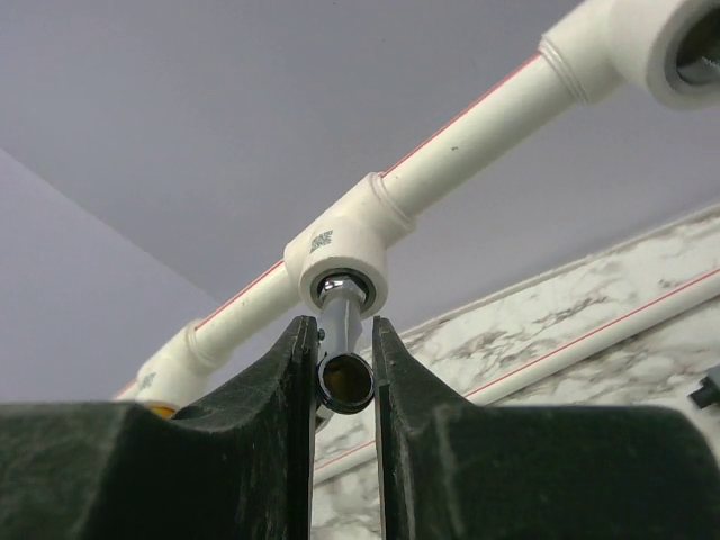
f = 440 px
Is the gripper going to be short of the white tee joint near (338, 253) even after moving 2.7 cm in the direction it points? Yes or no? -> Yes
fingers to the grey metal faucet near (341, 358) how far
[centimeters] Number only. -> 1.3
